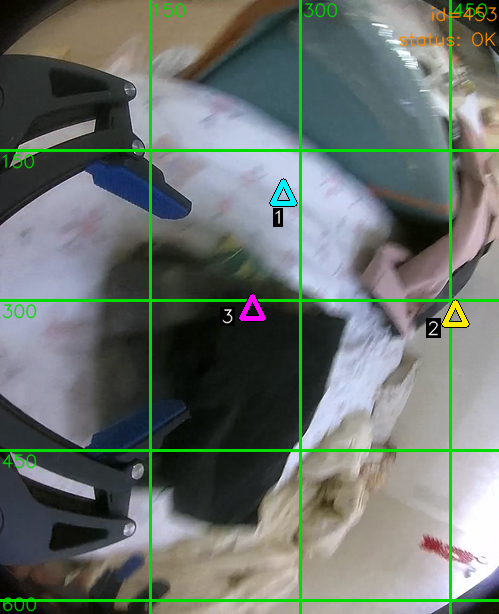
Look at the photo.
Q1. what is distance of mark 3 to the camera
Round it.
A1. That's 6 inches.

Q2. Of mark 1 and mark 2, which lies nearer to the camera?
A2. The nearer one is mark 1.

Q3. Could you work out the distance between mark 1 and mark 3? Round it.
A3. Just about 8 inches.

